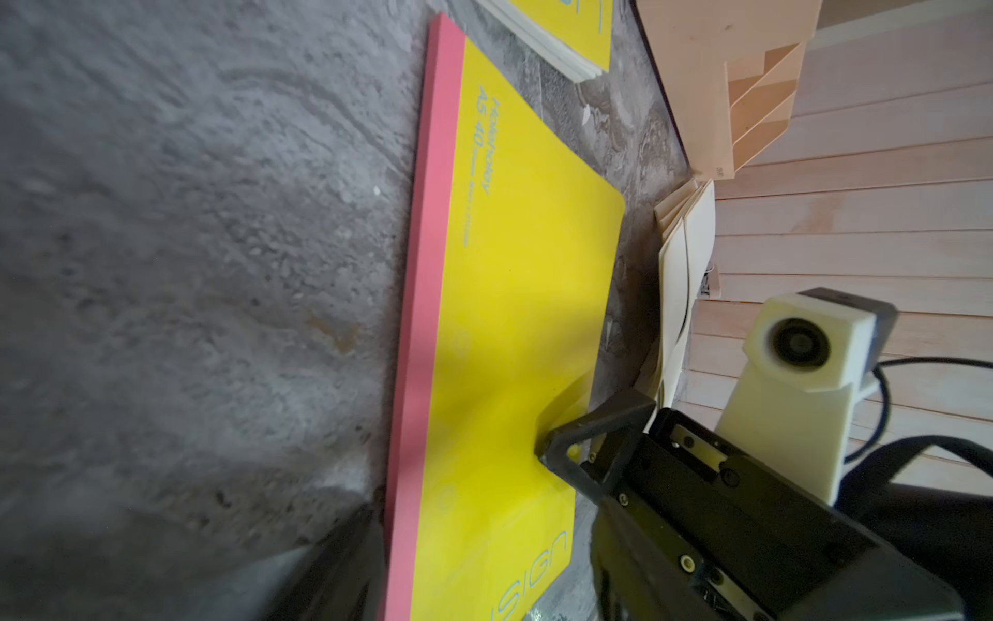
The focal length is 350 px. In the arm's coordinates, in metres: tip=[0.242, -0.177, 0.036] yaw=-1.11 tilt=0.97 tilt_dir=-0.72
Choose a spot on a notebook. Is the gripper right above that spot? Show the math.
Notebook: pixel (515, 214)
Where the gripper would land: (430, 484)
Gap right in the image ≈ 0.043 m
Gap up in the image ≈ 0.080 m
Image right, in the arm's axes = (cos(yaw), sin(yaw)) = (cos(-1.11), sin(-1.11)) = (0.445, -0.896)
Image up, in the arm's axes = (-sin(yaw), cos(yaw)) = (0.896, 0.445)
Move = gap right * image right + gap up * image up = 0.043 * (0.445, -0.896) + 0.080 * (0.896, 0.445) = (0.091, -0.003) m
New position = tip + move = (0.242, -0.177) + (0.091, -0.003) = (0.333, -0.180) m
Length of the move = sqrt(0.091^2 + (-0.003)^2) = 0.091 m
Lined up (within 0.02 m)? 0.091 >= 0.02, so no
